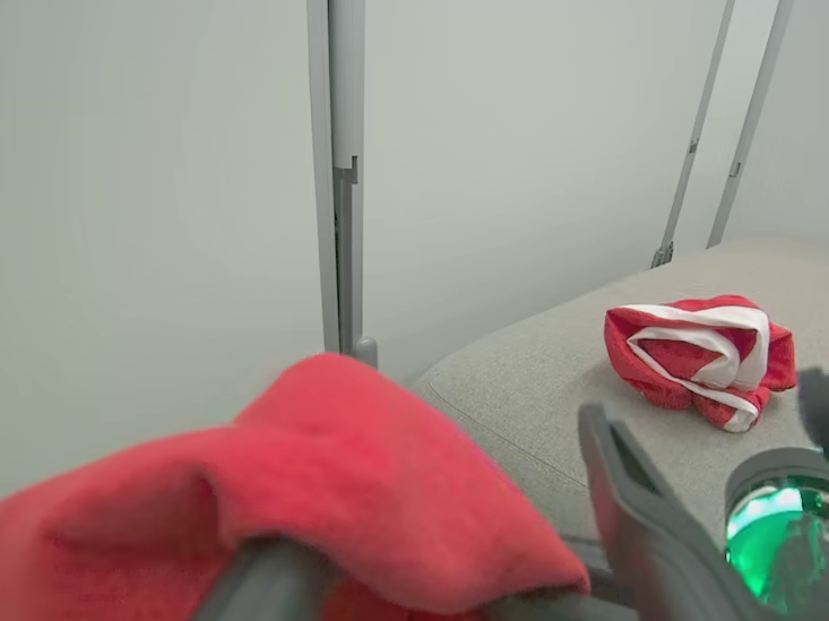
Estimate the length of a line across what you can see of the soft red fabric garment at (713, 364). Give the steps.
Real span ≈ 15.1 cm
Opposite edges: (620, 375), (794, 356)
Span in the image = √((794 − 620)² + (375 − 356)²) = 175 px
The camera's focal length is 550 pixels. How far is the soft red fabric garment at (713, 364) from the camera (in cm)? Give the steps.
Depth = focal length × real span ÷ span in the image = 550 × 15.1 ÷ 175 = 47.5 cm
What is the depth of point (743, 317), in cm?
42.1
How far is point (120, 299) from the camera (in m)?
0.537
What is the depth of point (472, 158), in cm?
84.0
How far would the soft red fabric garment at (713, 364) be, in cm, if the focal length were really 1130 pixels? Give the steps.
Depth = focal length × real span ÷ span in the image = 1130 × 15.1 ÷ 175 = 97.5 cm
